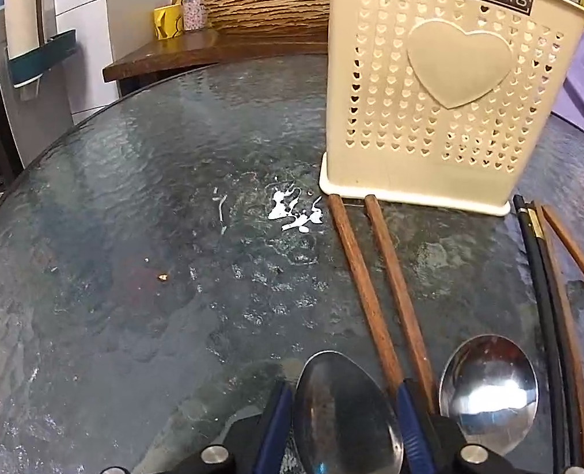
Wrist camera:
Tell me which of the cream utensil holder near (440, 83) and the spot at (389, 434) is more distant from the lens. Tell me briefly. the cream utensil holder near (440, 83)
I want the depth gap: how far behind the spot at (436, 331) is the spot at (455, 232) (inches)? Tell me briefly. Around 2.1 inches deeper.
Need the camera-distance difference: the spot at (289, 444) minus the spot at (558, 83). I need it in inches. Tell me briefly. Just about -1.1 inches.
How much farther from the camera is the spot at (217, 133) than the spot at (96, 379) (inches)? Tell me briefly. Estimated 6.9 inches.
